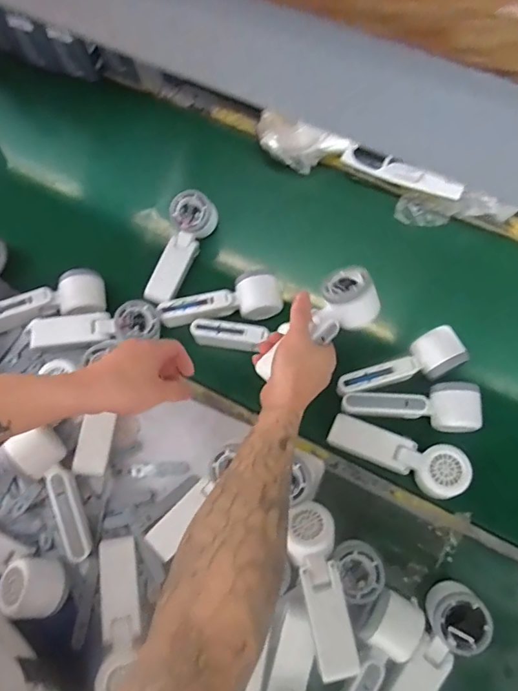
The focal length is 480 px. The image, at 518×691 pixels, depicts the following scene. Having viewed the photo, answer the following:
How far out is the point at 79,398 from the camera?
16.90 inches

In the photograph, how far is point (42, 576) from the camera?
0.52m

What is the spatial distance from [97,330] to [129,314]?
4.8 centimetres

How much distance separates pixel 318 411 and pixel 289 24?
55.2cm

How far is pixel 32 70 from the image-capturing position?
806 mm

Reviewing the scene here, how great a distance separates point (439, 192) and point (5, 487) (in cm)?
69.9

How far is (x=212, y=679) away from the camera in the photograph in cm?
28.6

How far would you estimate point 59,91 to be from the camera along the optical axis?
32.75 inches

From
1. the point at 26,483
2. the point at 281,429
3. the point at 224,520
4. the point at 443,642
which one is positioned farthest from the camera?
the point at 26,483

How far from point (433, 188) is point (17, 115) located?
2.524ft

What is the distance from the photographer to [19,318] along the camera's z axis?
632mm

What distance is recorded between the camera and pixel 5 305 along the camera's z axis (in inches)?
24.42

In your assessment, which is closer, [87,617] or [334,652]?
[334,652]

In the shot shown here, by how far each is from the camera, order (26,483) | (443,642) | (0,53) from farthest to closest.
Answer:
(0,53) > (26,483) > (443,642)

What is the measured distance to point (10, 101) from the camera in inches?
34.75

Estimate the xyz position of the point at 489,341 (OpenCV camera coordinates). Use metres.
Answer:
(0.443, -0.008, 0.916)

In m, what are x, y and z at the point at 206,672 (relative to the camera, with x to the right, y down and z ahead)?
(-0.032, 0.198, 0.289)

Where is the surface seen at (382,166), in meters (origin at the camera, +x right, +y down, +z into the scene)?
(0.184, -0.266, 0.708)

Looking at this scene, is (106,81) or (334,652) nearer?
(334,652)

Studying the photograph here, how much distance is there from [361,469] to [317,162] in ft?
1.52

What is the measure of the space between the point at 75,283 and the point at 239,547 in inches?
16.99

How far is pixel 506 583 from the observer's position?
542 mm

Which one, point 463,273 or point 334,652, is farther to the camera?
point 463,273
